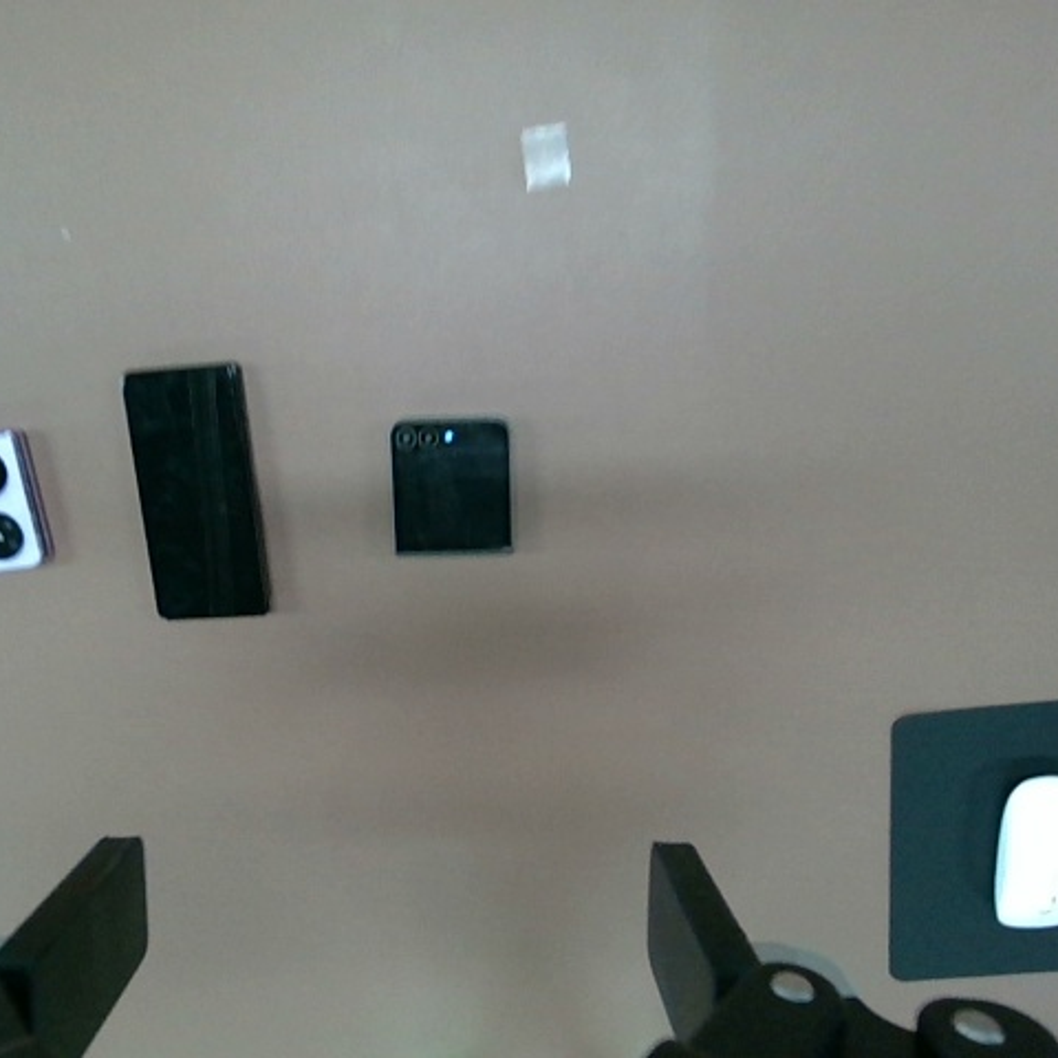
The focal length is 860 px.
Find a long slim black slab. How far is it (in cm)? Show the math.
Pixel: (195, 492)
Edges: (180, 369), (214, 616)
Size in pixels = √((214 − 180)² + (616 − 369)²) = 249 px
Actual size ≈ 15.5 cm
Distance from the camera = focal length × actual size ÷ size in pixels = 860 × 15.5 ÷ 249 = 53.5 cm
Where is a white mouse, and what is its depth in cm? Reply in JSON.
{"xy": [1041, 847], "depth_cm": 54.6}
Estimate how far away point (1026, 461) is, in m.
0.50
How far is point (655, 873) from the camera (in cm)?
14.6
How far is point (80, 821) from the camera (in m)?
0.60
